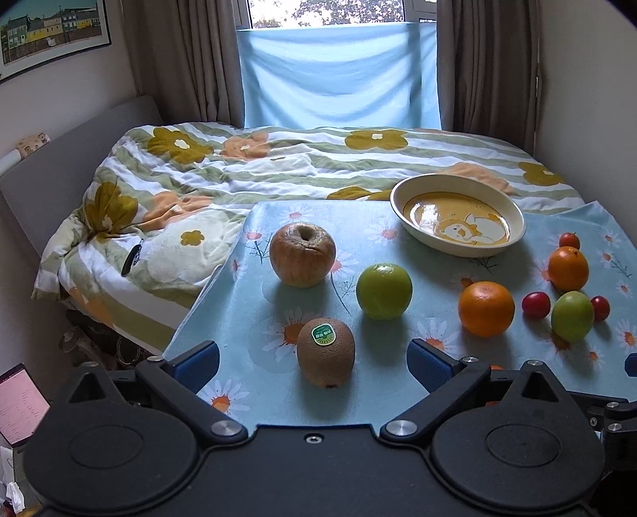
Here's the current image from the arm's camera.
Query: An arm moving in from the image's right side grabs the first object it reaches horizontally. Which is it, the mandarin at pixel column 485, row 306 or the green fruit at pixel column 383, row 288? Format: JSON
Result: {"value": "the mandarin"}
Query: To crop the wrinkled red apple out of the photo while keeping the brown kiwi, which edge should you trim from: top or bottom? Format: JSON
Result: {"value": "top"}
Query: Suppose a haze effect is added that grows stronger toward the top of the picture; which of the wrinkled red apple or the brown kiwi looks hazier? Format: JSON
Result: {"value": "the wrinkled red apple"}
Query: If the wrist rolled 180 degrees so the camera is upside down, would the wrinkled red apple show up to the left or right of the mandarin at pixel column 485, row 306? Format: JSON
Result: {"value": "right"}
